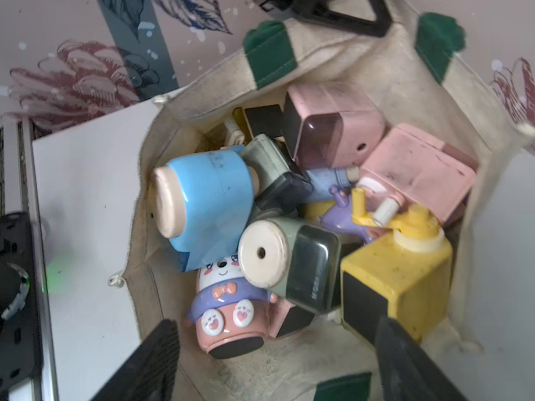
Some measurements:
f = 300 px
Does the lilac-and-pink bear at pixel [228, 306] appear on the left or right relative to the tool tip? Should be left.
From the camera, how far is the lilac-and-pink bear at pixel [228, 306]? In inches, please. I'd estimate 9.3 inches.
